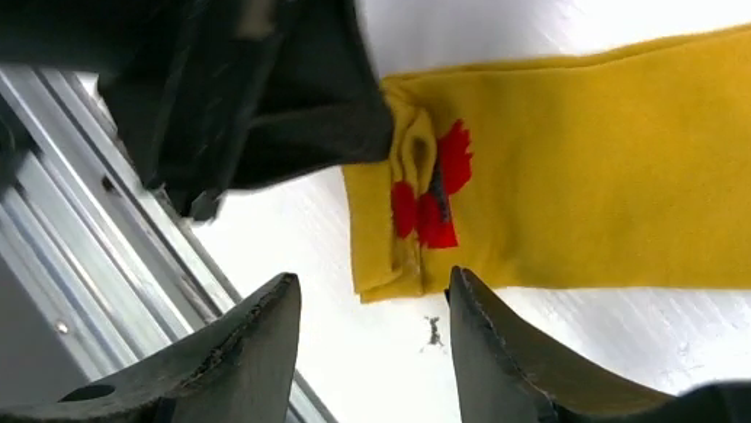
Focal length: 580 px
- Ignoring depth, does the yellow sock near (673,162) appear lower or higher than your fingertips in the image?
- Higher
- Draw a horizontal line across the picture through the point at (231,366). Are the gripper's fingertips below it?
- No
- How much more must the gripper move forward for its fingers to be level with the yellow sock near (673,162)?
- 4.4 cm
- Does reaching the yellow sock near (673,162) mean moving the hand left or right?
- Right
